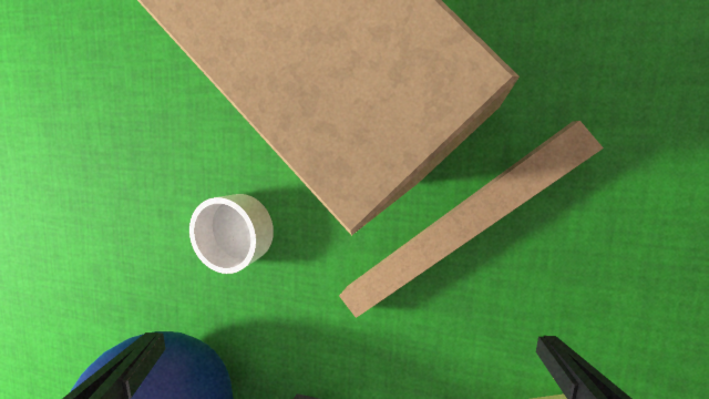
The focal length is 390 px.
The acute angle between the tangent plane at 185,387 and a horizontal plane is 77°.
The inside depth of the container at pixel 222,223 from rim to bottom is 1.2 centimetres.
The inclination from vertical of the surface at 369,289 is 90°.
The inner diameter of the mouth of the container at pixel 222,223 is 2.8 centimetres.
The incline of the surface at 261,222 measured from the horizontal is 87°.
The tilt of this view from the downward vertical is 20°.
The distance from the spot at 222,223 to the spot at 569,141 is 14.4 centimetres.
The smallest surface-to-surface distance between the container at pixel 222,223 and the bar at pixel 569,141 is 3.9 centimetres.
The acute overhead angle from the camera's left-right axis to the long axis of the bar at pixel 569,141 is 40°.
